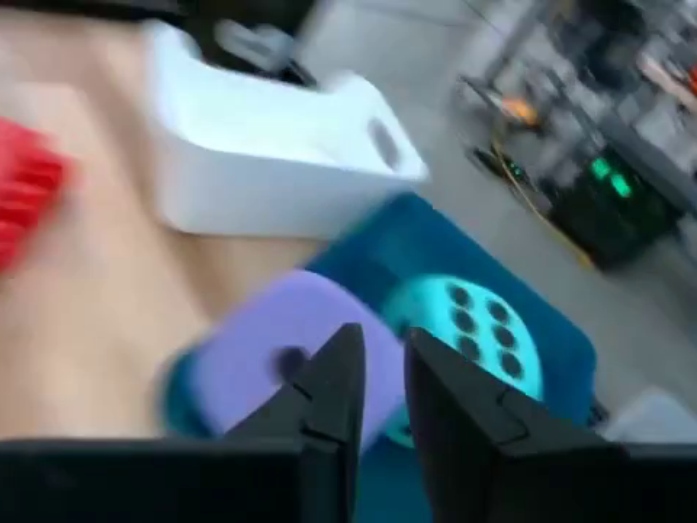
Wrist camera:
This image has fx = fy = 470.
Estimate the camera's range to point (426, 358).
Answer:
0.087 m.
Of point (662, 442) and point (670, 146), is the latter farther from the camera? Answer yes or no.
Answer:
Yes.
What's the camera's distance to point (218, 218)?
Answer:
0.325 m.
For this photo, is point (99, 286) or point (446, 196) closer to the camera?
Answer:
Point (99, 286).
